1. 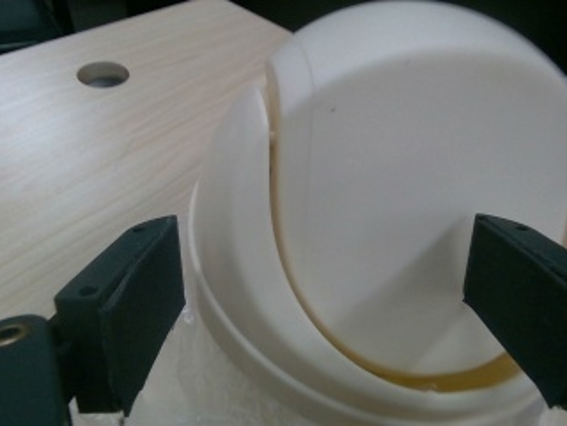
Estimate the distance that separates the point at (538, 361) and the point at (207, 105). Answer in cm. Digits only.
36.6
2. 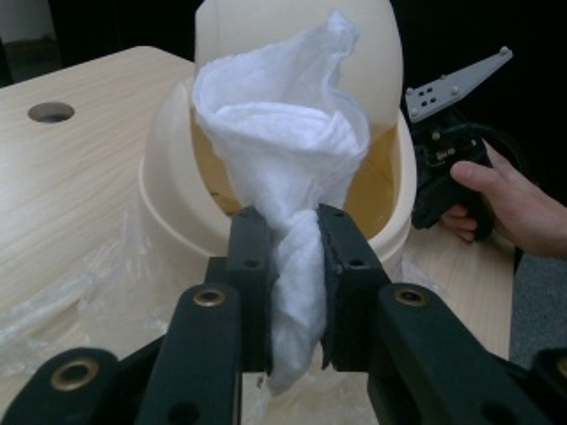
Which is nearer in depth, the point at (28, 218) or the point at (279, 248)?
point at (279, 248)
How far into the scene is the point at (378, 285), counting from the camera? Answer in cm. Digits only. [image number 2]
7.9
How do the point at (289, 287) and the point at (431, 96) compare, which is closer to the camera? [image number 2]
point at (289, 287)
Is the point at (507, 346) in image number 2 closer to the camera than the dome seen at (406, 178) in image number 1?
No
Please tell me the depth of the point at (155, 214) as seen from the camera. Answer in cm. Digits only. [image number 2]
15.6
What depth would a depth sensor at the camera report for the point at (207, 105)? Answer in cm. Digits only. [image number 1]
38.9
